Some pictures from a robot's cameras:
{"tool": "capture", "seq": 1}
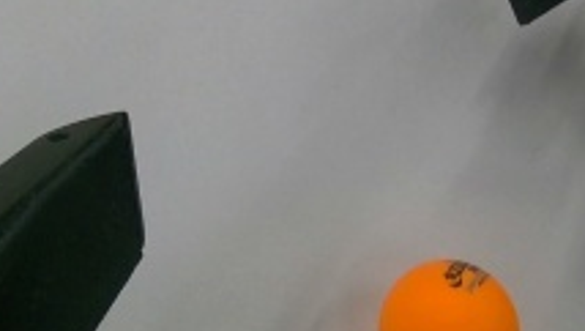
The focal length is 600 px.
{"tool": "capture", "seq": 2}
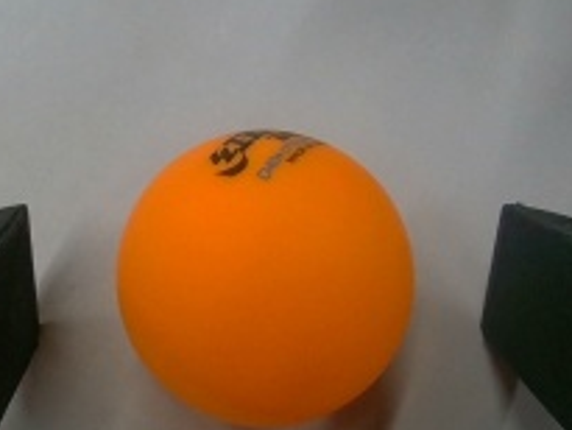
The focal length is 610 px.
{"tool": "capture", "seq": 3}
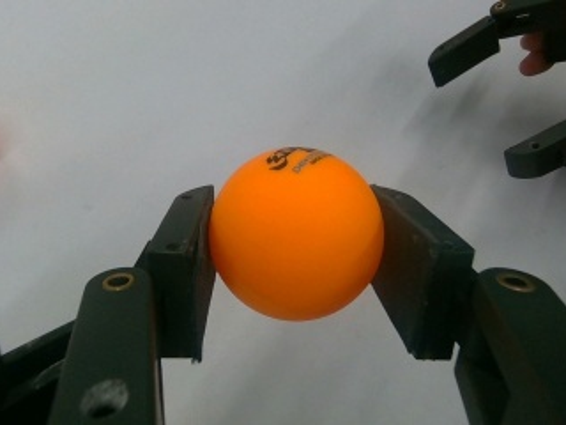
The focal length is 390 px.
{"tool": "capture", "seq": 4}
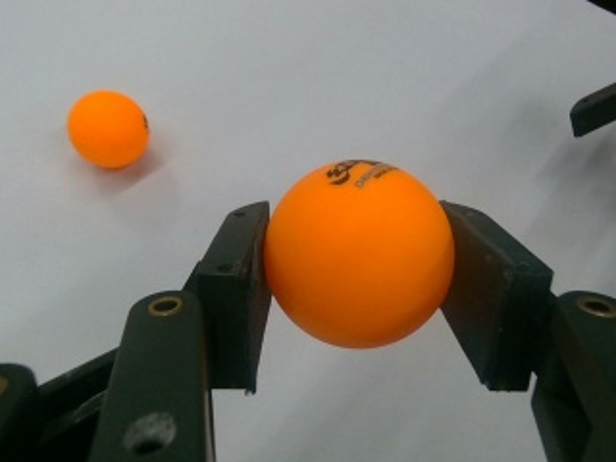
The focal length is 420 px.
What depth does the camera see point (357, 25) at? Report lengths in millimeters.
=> About 330 mm
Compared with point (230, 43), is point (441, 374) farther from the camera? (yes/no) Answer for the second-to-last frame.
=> No
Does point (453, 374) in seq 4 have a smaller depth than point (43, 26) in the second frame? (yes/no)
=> No
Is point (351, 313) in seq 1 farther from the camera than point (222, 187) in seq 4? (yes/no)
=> No
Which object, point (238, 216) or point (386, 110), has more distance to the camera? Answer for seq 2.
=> Point (386, 110)
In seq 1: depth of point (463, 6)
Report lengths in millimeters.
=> About 283 mm
